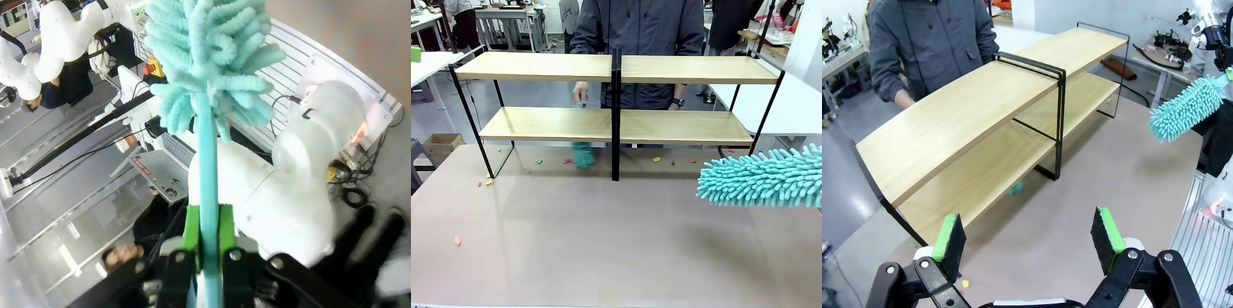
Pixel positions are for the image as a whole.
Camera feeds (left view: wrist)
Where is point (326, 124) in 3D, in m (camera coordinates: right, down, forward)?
(0.221, -0.055, 0.412)

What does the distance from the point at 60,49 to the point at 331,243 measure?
89.0 cm

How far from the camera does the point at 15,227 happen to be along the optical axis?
7.726 ft

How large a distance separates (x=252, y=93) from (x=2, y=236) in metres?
3.396

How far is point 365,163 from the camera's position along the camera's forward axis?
52.5cm

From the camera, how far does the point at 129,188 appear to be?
316.4 cm

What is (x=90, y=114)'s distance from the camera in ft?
12.064

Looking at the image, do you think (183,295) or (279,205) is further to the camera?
(279,205)

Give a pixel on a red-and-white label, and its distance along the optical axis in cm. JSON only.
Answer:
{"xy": [141, 165], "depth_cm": 112.5}

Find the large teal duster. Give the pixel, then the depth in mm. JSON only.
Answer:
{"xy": [208, 53], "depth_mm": 118}

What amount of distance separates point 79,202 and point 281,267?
326.3 centimetres

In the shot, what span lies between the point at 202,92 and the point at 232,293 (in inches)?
3.64

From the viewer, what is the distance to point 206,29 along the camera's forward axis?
11.4 cm

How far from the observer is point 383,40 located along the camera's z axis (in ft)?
0.882

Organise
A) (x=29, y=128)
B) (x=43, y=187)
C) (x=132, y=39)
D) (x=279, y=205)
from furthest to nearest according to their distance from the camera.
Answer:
(x=29, y=128) → (x=43, y=187) → (x=132, y=39) → (x=279, y=205)

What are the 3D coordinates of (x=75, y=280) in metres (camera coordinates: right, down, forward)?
(-1.473, 1.428, 2.268)

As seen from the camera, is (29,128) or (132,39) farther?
(29,128)

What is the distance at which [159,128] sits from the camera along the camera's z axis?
39.32 inches

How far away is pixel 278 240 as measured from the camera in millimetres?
327
